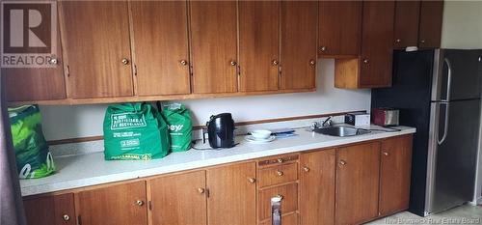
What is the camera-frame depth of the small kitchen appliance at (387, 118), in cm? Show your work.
Edges: (372, 117), (399, 117)
True size parallel to the image plane ≈ 26.2 cm
Apparent size = 399 − 372 = 27 px
Focal length ≈ 300 px
Depth = focal length × true size ÷ apparent size = 300 × 26.2 ÷ 27 = 291.1 cm
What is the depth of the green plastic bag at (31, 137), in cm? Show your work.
Edges: (23, 105), (38, 178)
True size parallel to the image plane ≈ 40.3 cm
Apparent size = √((38 − 23)² + (178 − 105)²) = 75 px
Depth = focal length × true size ÷ apparent size = 300 × 40.3 ÷ 75 = 161.2 cm
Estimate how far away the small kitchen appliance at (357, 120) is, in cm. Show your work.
Edges: (344, 119), (370, 119)
True size parallel to the image plane ≈ 25.8 cm
Apparent size = 370 − 344 = 26 px
Depth = focal length × true size ÷ apparent size = 300 × 25.8 ÷ 26 = 297.7 cm
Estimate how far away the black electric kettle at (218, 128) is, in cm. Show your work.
Edges: (220, 113), (220, 148)
True size parallel to the image plane ≈ 25.3 cm
Apparent size = 148 − 113 = 35 px
Depth = focal length × true size ÷ apparent size = 300 × 25.3 ÷ 35 = 216.9 cm
